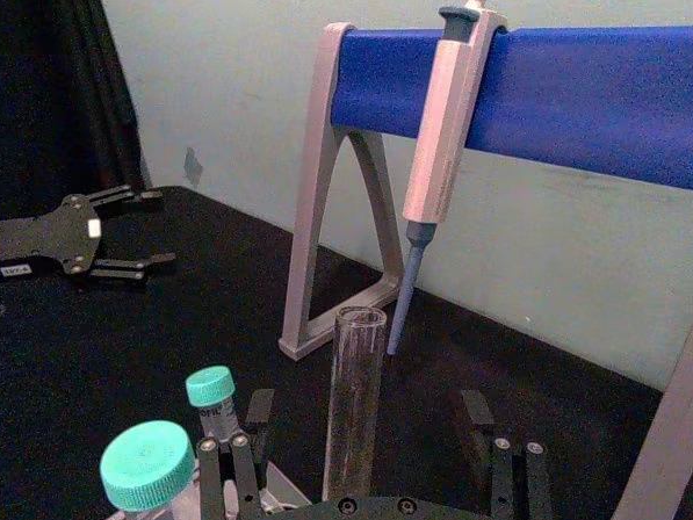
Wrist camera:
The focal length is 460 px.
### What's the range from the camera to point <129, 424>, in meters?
It's about 0.353 m away.

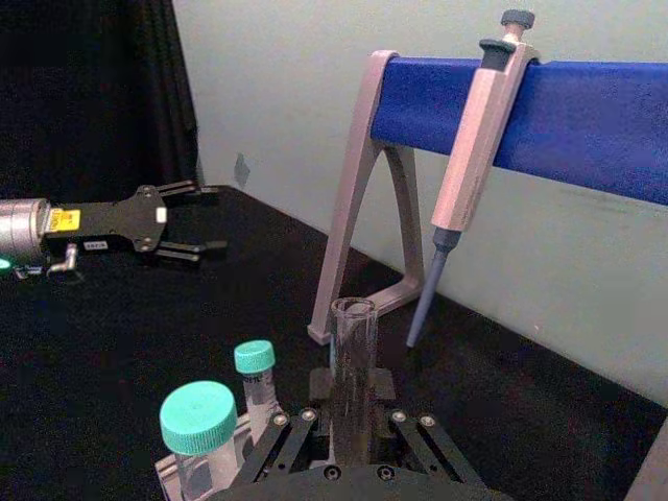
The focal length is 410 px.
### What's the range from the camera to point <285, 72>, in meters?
It's about 0.637 m away.

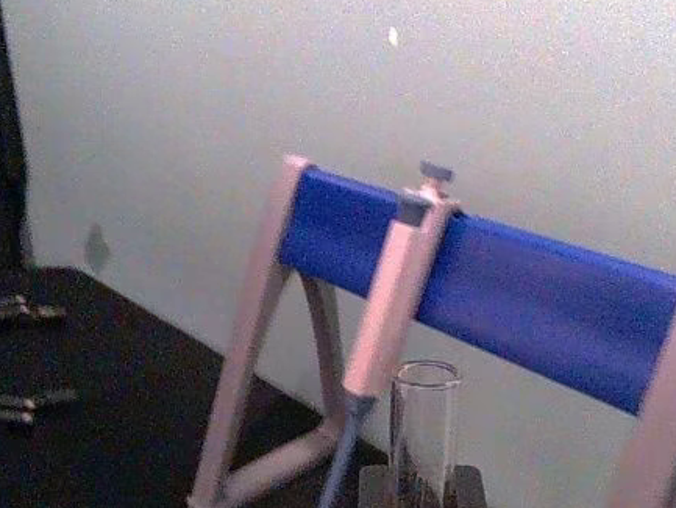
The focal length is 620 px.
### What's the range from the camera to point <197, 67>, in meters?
It's about 0.662 m away.

